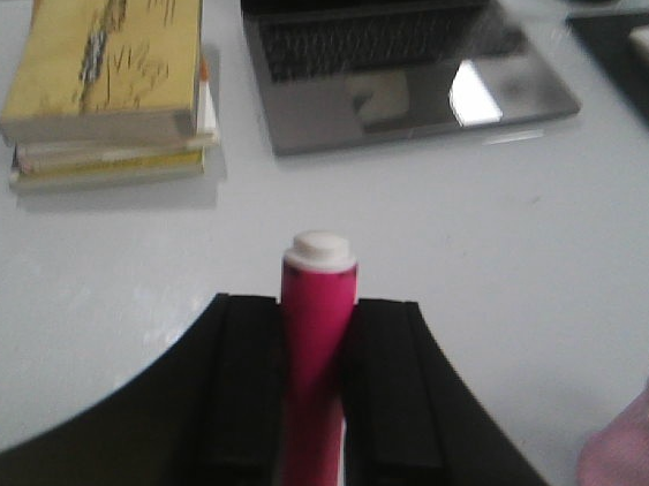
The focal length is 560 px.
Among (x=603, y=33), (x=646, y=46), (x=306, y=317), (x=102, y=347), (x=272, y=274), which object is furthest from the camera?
(x=603, y=33)

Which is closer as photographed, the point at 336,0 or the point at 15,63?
the point at 15,63

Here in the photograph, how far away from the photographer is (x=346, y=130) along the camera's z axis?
1.698 feet

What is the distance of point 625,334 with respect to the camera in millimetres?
414

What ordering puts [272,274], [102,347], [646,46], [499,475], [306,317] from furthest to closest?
[646,46] → [272,274] → [102,347] → [306,317] → [499,475]

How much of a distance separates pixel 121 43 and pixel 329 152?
20.4cm

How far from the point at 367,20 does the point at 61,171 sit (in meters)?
0.365

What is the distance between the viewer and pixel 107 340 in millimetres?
390

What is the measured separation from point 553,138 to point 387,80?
0.170 meters

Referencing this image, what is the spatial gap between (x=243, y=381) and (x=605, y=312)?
15.82 inches

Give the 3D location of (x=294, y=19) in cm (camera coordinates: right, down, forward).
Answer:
(-3.3, -25.0, 61.9)

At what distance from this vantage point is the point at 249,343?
9.9 centimetres

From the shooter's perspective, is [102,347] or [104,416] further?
[102,347]

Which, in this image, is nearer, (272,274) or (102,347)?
(102,347)

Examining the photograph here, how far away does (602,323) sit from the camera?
0.419 m

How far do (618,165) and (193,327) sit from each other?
0.519 metres

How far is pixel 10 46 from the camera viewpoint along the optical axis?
584mm

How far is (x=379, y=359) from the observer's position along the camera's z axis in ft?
0.313

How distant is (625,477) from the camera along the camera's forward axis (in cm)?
30.2

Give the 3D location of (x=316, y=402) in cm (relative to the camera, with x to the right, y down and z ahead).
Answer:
(-0.2, 3.2, 11.5)

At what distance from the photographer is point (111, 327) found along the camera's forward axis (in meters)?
0.396

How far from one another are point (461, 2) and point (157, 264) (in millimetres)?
473

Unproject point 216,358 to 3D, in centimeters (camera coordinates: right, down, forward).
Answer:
(-1.8, 1.9, 9.4)
